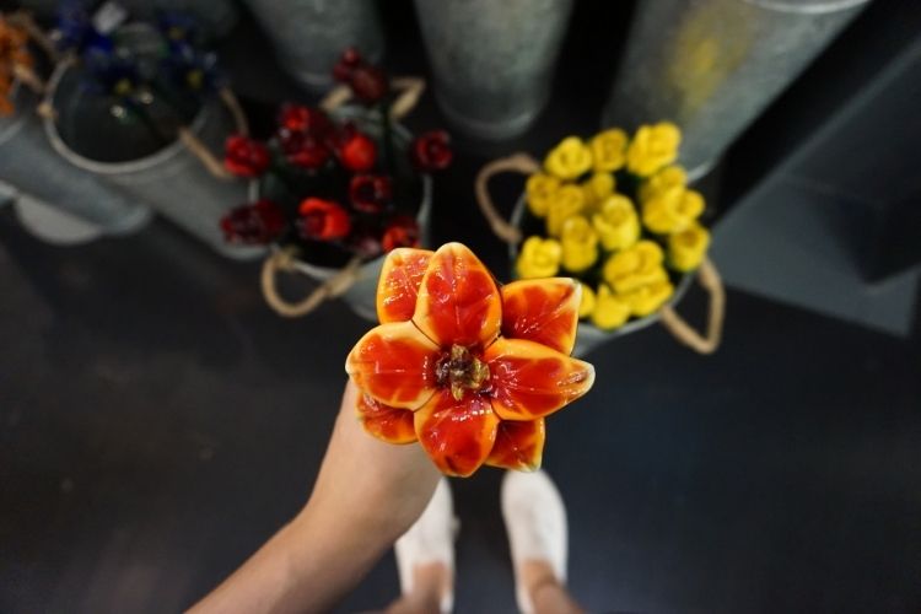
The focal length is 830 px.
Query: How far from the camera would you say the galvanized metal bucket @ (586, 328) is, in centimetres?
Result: 74.6 centimetres
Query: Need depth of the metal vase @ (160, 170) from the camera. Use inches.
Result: 32.6 inches
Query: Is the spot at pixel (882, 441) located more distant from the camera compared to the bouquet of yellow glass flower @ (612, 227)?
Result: Yes
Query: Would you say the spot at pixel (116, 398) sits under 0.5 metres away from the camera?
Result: No
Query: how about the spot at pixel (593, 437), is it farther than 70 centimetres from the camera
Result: Yes
